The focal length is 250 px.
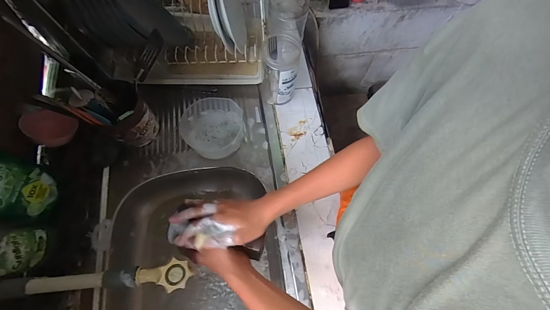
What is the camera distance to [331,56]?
105.7 cm

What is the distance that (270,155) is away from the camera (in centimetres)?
64.5

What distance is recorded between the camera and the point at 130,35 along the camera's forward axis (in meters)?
0.583

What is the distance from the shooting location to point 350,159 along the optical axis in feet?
1.322

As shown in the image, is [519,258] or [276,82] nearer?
[519,258]

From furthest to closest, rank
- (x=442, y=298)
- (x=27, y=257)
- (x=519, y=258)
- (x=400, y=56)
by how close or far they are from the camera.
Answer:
(x=400, y=56) > (x=27, y=257) > (x=442, y=298) > (x=519, y=258)

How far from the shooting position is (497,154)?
0.151 metres

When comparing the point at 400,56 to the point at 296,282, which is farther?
the point at 400,56

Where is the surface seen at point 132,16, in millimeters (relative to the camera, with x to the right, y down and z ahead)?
(-305, -297, 542)

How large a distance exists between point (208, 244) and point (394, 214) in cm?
28.6

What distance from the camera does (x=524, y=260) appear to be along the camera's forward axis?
4.98 inches

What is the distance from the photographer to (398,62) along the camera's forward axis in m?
1.150

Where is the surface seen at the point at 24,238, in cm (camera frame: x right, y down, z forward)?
(-44.5, 14.8, 46.2)

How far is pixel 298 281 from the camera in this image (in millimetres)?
544

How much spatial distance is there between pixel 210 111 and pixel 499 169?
623 millimetres

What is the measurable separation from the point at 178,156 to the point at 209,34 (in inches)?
14.80

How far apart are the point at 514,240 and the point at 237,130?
59.3 cm

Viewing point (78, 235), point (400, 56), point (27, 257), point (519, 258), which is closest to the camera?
point (519, 258)

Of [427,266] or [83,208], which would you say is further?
[83,208]

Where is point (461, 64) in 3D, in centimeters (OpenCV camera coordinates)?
(13.6, -6.6, 17.9)

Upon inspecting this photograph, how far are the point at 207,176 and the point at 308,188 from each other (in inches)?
13.32

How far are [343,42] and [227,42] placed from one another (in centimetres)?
56.6

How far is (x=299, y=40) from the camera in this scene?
0.755 meters
